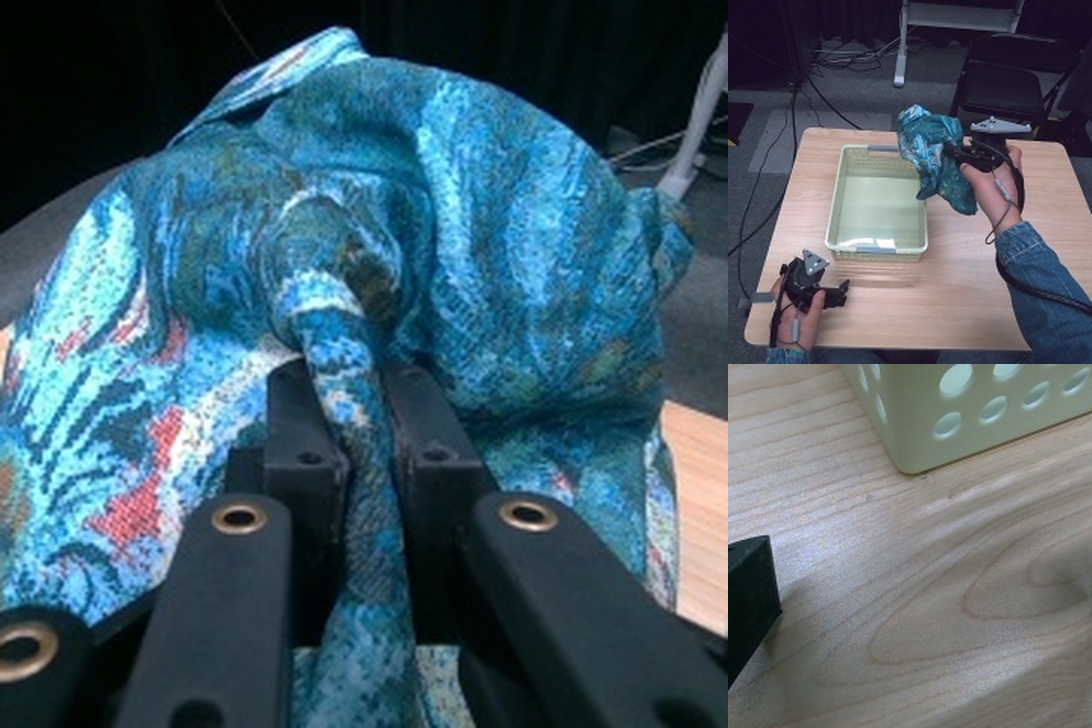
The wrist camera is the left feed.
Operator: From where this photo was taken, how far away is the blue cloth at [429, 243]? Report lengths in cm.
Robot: 10.8 cm
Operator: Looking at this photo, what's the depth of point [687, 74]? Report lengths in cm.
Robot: 187.9 cm
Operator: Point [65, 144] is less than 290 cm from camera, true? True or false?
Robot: true
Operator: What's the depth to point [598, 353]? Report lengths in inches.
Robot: 4.5 in
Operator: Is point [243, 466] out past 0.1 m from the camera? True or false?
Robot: false
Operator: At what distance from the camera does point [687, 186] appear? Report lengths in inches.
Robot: 71.2 in
